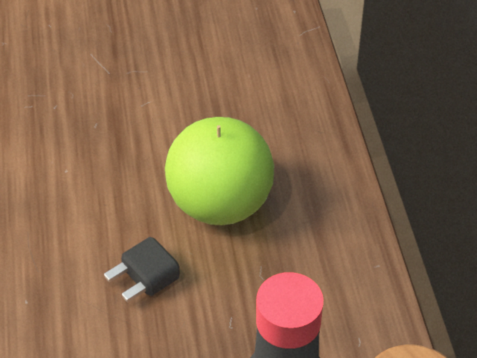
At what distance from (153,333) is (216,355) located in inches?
1.87

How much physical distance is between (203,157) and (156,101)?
0.495ft

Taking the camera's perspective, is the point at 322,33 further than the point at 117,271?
Yes

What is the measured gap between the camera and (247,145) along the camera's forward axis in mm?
766

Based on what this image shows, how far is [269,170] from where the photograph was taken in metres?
0.777

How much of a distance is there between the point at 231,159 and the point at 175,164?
42mm

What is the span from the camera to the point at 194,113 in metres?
0.884

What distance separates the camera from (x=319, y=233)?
31.57 inches

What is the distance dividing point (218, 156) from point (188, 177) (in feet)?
0.085

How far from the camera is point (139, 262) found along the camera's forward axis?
2.494ft

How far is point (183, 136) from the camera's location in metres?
0.777

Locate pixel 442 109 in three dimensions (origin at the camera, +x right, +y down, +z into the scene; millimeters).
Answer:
(314, -107, 1661)

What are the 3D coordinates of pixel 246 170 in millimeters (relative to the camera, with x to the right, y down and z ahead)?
(6, -6, 760)

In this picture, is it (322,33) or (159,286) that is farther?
(322,33)

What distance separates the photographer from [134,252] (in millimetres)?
766

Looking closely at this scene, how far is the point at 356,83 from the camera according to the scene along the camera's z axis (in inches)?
85.77
